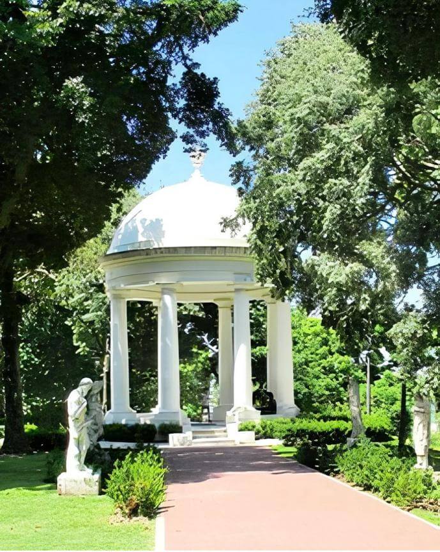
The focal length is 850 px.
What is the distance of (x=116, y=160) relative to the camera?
25.2 metres

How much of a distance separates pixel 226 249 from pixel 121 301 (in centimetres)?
606

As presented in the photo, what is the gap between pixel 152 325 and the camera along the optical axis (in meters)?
50.3

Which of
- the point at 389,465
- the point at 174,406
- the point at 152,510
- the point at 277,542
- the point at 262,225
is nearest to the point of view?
the point at 277,542

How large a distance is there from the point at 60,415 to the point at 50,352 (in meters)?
5.05

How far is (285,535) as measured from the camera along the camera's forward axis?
513 inches

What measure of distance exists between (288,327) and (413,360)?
19.2m

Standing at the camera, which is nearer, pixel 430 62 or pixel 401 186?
pixel 430 62

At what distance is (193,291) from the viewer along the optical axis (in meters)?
43.1

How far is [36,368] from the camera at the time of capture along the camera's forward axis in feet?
172

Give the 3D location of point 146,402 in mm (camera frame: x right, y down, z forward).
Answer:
(-4455, 7651, 51750)

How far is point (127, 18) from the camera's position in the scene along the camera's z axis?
2192 centimetres

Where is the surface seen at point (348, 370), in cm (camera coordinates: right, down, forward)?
(492, 361, 3272)

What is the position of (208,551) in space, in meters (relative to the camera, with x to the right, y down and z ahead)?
(-0.16, 3.80, 11.79)

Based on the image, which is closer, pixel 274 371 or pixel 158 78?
pixel 158 78

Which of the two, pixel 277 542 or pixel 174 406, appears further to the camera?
pixel 174 406

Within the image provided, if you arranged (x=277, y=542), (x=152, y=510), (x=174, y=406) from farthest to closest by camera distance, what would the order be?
1. (x=174, y=406)
2. (x=152, y=510)
3. (x=277, y=542)

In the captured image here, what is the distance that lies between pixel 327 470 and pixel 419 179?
8230 mm

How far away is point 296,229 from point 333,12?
784 centimetres

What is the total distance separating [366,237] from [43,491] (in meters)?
9.77

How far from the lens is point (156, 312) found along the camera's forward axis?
1938 inches

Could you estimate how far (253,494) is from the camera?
60.5 ft

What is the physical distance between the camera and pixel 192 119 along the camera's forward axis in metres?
25.5
